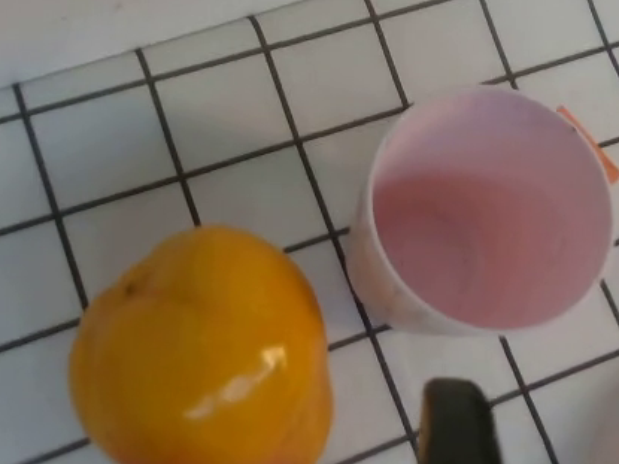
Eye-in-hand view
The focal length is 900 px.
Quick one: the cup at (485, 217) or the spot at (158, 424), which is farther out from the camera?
The cup at (485, 217)
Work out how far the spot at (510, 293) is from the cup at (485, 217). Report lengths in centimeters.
About 3.7 cm
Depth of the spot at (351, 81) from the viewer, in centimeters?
About 40.5 cm
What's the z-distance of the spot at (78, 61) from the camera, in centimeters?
About 38.7 cm
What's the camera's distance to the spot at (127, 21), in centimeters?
About 37.0 cm
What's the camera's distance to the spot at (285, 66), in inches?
About 15.8 in
